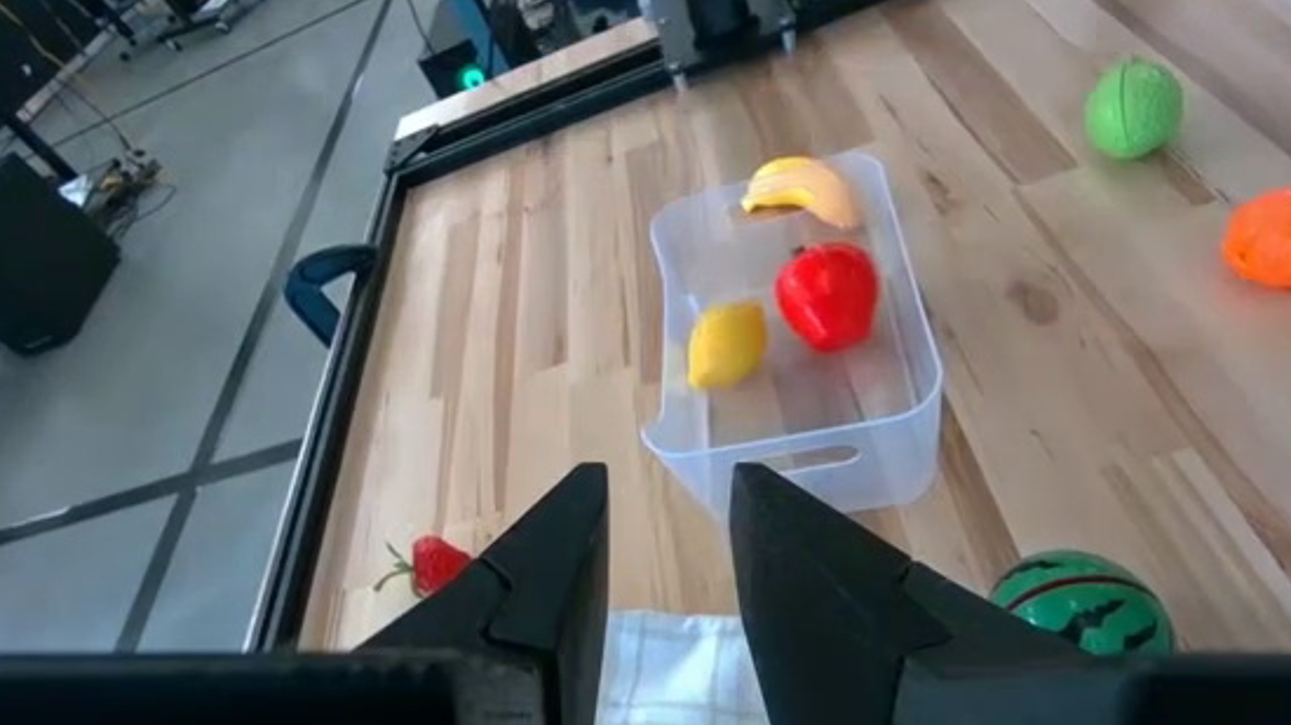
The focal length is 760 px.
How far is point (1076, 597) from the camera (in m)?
0.272
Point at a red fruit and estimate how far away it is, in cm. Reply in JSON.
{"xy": [829, 278], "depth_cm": 44.0}
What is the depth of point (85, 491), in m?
2.490
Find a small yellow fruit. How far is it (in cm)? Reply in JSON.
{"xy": [731, 339], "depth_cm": 46.8}
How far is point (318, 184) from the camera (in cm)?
338.6
